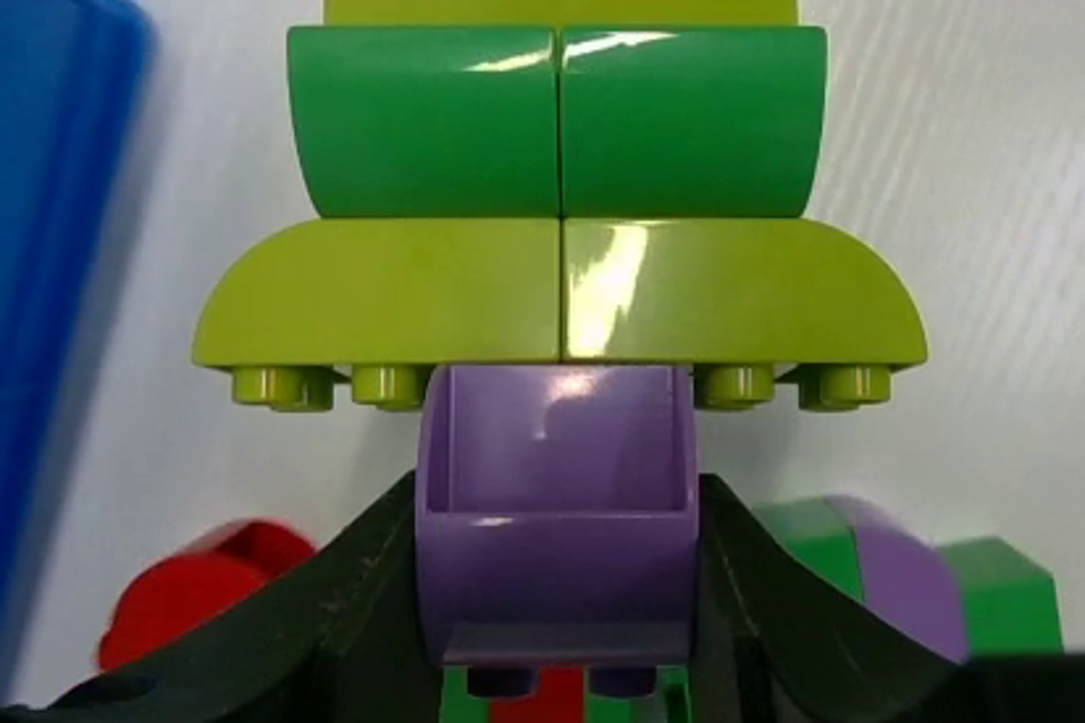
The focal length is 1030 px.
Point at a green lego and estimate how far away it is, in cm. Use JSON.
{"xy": [689, 119], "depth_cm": 12.6}
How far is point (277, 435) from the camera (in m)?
0.232
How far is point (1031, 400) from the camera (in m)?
0.231
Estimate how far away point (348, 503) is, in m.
0.234
